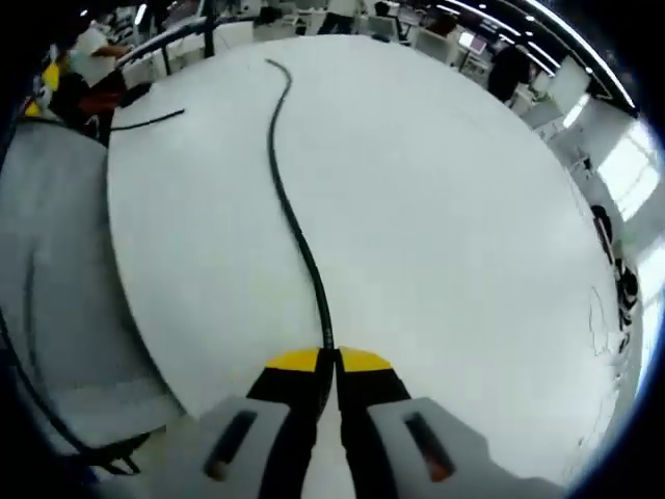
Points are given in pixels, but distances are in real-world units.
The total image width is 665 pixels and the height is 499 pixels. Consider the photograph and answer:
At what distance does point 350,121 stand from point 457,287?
224 millimetres

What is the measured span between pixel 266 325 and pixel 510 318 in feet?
0.73

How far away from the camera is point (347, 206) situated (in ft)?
0.59

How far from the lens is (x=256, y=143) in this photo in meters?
0.20

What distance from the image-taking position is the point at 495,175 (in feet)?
0.82

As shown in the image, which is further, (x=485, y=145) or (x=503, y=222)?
(x=485, y=145)

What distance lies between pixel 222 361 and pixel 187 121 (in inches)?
12.02

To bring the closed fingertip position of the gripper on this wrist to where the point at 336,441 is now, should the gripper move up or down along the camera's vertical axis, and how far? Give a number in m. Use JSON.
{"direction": "down", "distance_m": 0.062}

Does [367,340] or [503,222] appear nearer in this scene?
[367,340]

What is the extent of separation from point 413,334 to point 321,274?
3.13 inches

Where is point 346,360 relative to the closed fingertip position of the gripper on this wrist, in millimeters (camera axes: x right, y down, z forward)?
(3, -10, -30)

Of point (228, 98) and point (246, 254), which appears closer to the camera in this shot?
point (246, 254)

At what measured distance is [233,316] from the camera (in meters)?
0.13

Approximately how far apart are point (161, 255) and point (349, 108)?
281 millimetres

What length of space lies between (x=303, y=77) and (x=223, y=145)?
0.22 m

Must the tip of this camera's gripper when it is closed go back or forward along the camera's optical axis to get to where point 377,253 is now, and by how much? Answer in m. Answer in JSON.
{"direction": "forward", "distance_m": 0.041}

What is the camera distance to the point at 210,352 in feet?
0.39

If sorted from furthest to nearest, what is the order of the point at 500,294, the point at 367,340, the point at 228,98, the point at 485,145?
the point at 485,145 → the point at 228,98 → the point at 500,294 → the point at 367,340

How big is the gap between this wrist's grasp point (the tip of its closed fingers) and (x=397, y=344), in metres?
0.04

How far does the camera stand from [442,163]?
229mm

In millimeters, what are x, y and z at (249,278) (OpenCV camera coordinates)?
(-58, 18, 146)

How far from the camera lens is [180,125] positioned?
21.3 cm

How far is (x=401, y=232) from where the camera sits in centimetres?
17.8

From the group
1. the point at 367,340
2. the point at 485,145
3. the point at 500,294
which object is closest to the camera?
the point at 367,340

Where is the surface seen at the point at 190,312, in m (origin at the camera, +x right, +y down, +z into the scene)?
(-0.101, 0.043, 0.129)

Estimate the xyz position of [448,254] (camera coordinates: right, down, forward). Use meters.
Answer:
(0.103, 0.001, 0.176)

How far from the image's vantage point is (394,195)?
0.635ft
